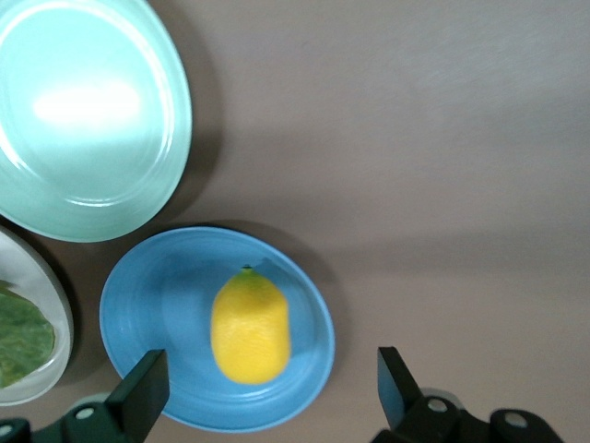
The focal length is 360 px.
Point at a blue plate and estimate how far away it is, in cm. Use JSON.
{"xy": [162, 286], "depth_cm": 30.4}
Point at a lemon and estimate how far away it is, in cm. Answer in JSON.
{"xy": [251, 339], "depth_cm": 25.2}
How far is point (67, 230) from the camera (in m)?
0.277
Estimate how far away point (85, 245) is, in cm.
30.8
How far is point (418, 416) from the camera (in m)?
0.099
